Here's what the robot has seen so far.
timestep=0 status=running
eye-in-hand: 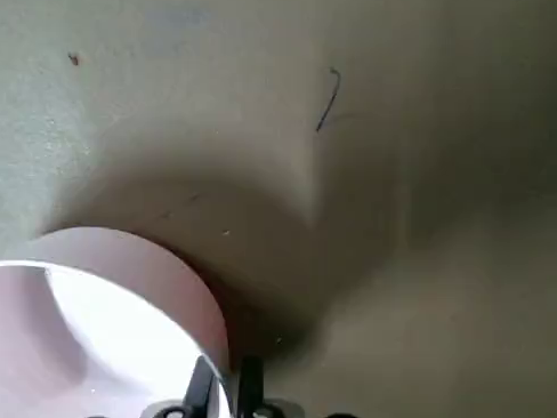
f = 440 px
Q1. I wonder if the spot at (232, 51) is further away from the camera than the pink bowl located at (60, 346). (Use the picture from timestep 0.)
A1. No

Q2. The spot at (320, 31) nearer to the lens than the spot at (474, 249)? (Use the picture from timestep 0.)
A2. Yes

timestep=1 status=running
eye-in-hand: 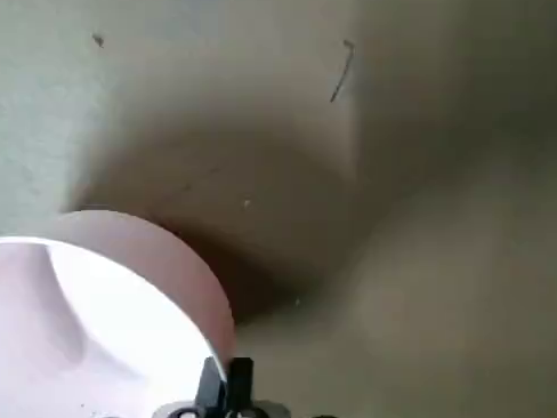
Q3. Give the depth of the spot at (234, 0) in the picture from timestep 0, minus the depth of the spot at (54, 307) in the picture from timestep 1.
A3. -5.9 cm

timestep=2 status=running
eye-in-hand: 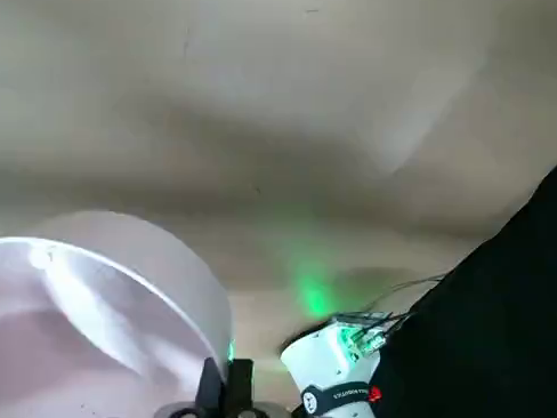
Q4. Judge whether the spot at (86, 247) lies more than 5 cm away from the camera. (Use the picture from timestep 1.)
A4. Yes

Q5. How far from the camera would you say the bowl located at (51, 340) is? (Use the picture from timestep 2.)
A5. Approx. 20.9 cm

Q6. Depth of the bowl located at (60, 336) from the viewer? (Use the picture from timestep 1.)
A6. Approx. 19.6 cm

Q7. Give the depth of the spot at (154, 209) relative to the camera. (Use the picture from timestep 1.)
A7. Approx. 18.5 cm

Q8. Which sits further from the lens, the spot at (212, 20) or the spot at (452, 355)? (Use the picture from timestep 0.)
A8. The spot at (452, 355)

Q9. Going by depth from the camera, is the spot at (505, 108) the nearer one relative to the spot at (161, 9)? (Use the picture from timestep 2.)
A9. No

